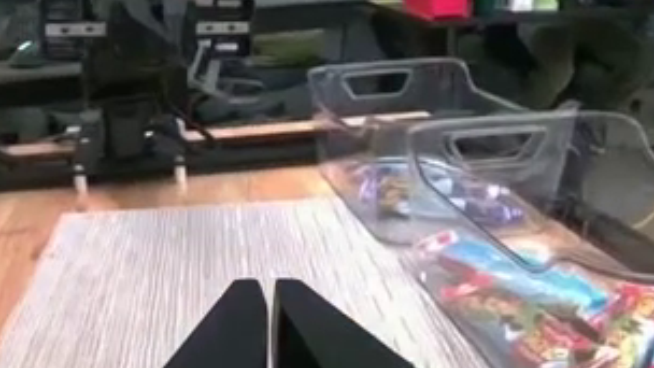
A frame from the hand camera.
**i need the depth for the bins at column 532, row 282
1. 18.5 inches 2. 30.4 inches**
1.

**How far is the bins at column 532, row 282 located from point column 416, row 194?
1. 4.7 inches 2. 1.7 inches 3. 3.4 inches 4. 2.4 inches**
1.

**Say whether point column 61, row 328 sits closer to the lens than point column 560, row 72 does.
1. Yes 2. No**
1.

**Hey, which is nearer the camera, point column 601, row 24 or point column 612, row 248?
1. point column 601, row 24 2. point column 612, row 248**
2.

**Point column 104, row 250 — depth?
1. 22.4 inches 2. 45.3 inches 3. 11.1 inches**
1.

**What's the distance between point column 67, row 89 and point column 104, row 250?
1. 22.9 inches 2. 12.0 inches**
1.

